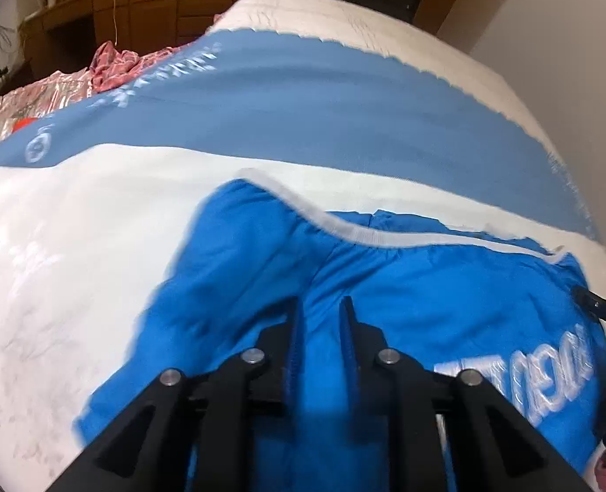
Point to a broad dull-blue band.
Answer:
(319, 119)

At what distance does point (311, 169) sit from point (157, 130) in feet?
0.440

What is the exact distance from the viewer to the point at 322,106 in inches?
9.53

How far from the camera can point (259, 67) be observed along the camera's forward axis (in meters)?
0.255

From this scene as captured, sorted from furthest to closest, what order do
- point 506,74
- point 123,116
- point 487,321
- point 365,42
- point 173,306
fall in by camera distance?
point 506,74
point 365,42
point 123,116
point 487,321
point 173,306

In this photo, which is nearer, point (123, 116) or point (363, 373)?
point (363, 373)

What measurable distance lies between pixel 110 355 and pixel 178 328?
0.204 feet

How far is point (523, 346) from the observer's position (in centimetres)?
13.0

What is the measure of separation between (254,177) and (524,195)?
0.378 m

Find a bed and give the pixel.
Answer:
(77, 238)

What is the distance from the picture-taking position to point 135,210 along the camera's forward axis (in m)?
0.157

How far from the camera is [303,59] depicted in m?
0.287

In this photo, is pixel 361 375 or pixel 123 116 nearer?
pixel 361 375

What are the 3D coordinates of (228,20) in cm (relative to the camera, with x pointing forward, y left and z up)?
(33.2, 13.8, 39.0)

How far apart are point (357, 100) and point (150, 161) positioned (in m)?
0.220

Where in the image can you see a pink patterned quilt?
(20,102)

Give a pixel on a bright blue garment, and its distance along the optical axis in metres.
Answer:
(407, 303), 0.141 metres

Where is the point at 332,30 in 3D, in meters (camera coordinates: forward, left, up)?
(0.380, -0.047, 0.401)

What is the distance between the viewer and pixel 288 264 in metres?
0.140

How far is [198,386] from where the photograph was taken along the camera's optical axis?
0.072 m

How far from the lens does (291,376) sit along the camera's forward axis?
0.076 meters
